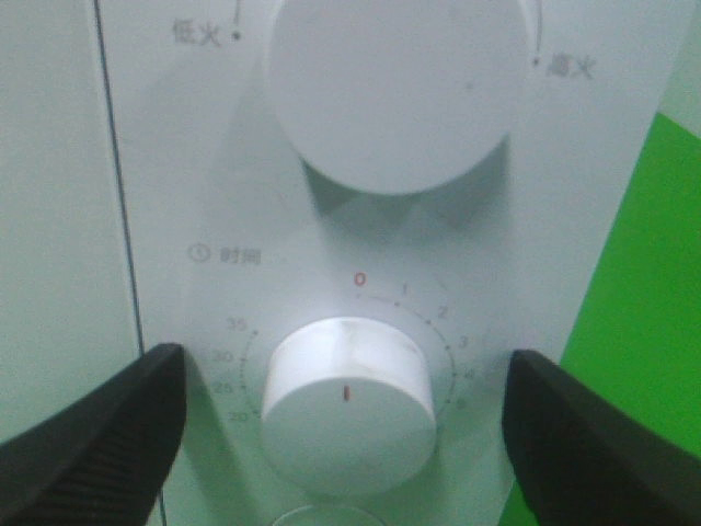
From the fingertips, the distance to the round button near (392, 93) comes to 6.8 centimetres.
